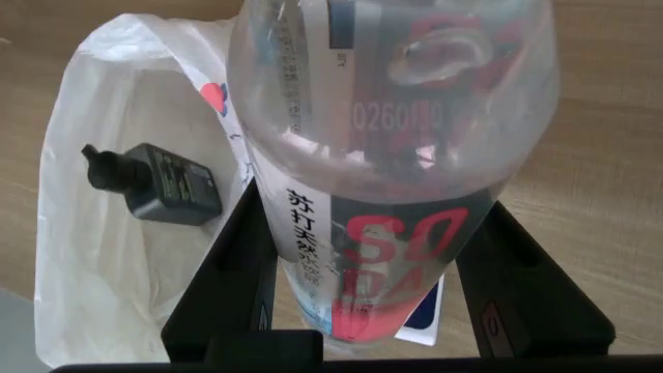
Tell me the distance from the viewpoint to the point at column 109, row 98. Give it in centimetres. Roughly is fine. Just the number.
34

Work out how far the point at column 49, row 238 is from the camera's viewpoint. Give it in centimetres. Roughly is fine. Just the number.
30

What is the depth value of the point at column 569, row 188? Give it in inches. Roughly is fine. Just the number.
12

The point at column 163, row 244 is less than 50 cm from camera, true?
yes

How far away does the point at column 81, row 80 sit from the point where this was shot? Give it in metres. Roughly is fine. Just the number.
0.32

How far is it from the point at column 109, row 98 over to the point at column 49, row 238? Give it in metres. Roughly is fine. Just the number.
0.14

